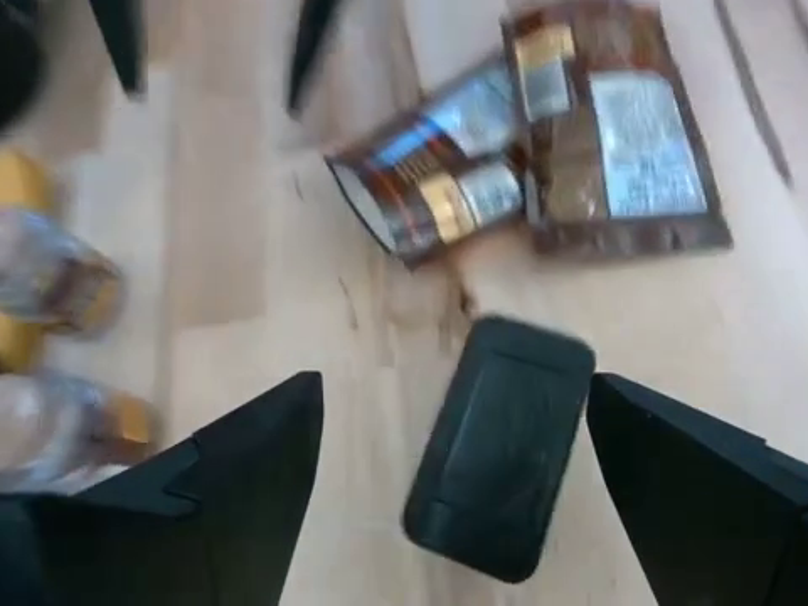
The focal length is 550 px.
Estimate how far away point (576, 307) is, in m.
0.224
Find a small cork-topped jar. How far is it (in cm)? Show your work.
Pixel: (29, 270)
Endpoints: (11, 315), (54, 224)
Apparent span = √((54 - 11)² + (315 - 224)²) = 101 px
True span ≈ 4.0 cm
Depth = focal length × true span / apparent span = 550 × 4.0 / 101 = 21.8 cm
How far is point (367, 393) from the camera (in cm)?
22.2
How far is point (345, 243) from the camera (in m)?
0.250
